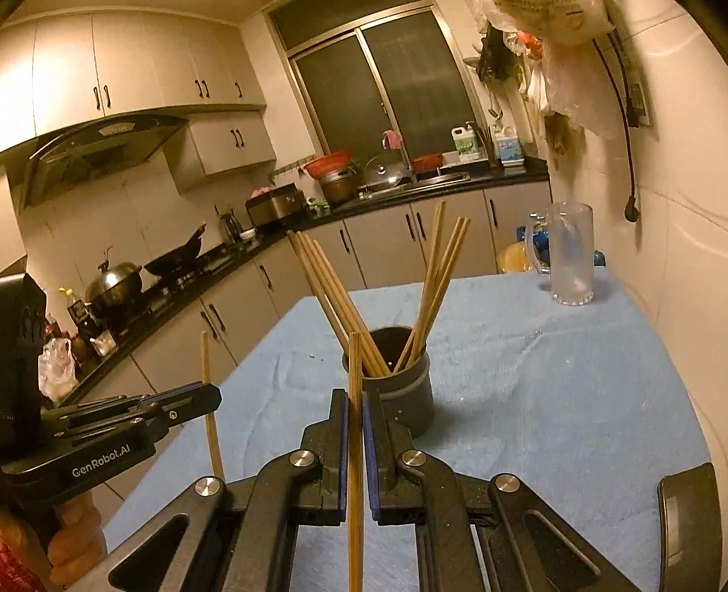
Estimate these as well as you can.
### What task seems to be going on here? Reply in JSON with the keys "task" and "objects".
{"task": "moving chopsticks into or out of a cup with grippers", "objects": ["chopsticks", "cup", "grippers"]}

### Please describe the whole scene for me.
This is a kitchen with pale cabinets, a dark countertop along the walls and a window above the sink. In front is a table covered in blue cloth, with a dark cup of wooden sticks and a clear mug with a handle on it. Two black grippers, one on the left by a person's hand, each hold a wooden stick.

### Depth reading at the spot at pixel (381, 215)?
150.5 cm

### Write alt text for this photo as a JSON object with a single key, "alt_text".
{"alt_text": "Two black grippers, each holding a thin wooden stick, over a kitchen table with a cup of similar sticks and a clear mug."}

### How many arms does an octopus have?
Eight arms

